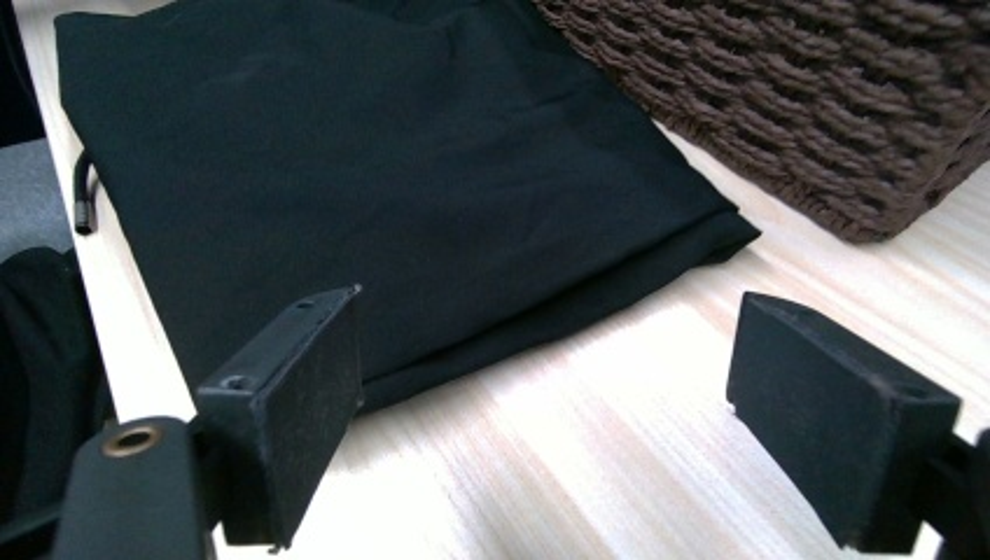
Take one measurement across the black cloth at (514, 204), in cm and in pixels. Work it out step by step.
True span ≈ 22.3 cm
Endpoints: (115, 204), (729, 204)
Span in the image = 729 − 115 = 614 px
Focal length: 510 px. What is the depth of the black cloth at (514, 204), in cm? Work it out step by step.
Depth = focal length × true span / span in the image = 510 × 22.3 / 614 = 18.5 cm
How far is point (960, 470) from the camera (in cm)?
6.3
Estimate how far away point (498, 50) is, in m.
0.220
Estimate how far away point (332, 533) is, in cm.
14.1
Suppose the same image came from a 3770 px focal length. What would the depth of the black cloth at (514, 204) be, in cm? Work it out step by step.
Depth = focal length × true span / span in the image = 3770 × 22.3 / 614 = 136.9 cm
